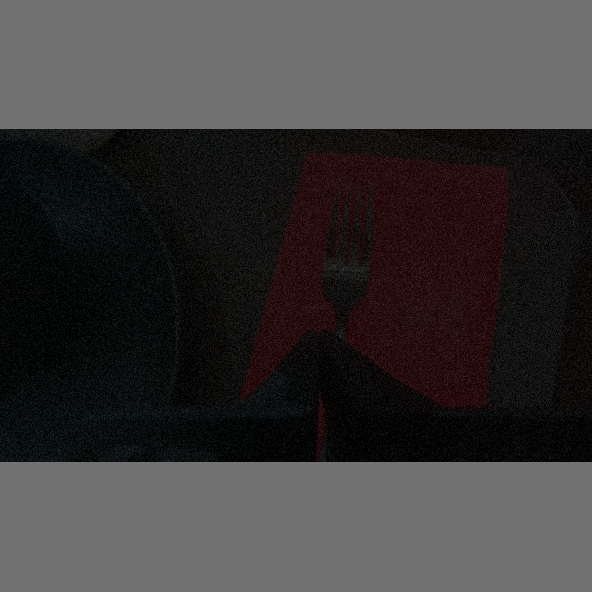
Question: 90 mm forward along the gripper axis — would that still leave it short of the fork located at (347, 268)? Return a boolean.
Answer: false

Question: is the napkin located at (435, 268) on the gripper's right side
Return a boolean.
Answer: true

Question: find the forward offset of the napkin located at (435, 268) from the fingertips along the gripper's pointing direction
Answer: 43 mm

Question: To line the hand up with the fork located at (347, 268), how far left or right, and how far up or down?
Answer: 14 mm right, 18 mm up

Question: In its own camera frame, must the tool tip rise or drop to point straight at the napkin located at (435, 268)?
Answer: up

